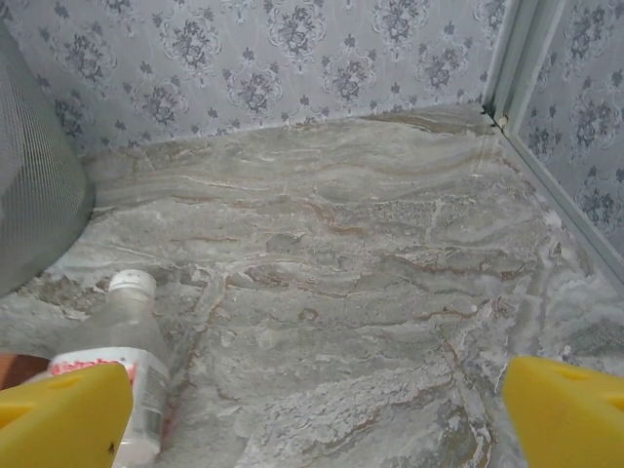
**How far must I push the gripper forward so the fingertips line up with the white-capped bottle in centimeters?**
Along the tool axis, the white-capped bottle sits beyond the tool tip by 11.2 cm.

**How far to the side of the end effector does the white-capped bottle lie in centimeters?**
The lateral move that lines the hand up with the white-capped bottle is 11.6 cm to the left.

